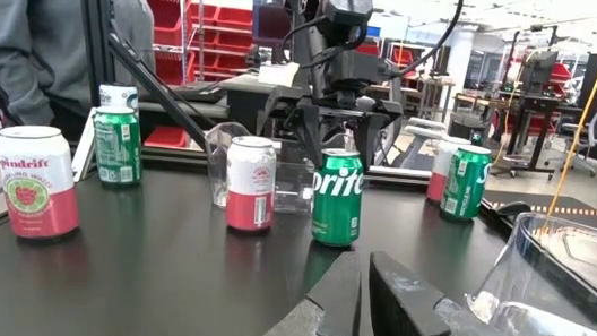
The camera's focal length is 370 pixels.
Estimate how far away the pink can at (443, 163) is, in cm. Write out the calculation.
Physical size: about 12.5 cm
Edge pixels: (427, 195), (456, 138)
Size in pixels = sqrt((456 - 427)^2 + (195 - 138)^2) = 64 px
Distance from the camera = focal length * physical size / size in pixels = 370 * 12.5 / 64 = 72.3 cm
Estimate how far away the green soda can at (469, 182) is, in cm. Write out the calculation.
Physical size: about 6.3 cm
Edge pixels: (448, 177), (484, 187)
Size in pixels = sqrt((484 - 448)^2 + (187 - 177)^2) = 37 px
Distance from the camera = focal length * physical size / size in pixels = 370 * 6.3 / 37 = 63.0 cm
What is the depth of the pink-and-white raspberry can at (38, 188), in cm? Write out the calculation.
Physical size: about 12.9 cm
Edge pixels: (29, 125), (45, 238)
Size in pixels = sqrt((45 - 29)^2 + (238 - 125)^2) = 114 px
Distance from the camera = focal length * physical size / size in pixels = 370 * 12.9 / 114 = 41.9 cm
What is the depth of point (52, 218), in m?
0.430
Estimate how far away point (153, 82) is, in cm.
63.7
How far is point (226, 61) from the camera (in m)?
3.483
